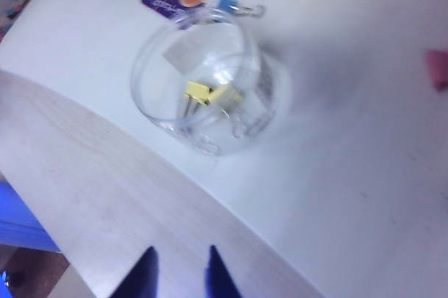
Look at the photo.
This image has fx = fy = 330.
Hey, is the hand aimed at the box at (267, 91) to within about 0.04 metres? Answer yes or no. No.
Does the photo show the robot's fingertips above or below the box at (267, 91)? Below.
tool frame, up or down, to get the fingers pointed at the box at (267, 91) Down.
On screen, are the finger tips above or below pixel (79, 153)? Below.
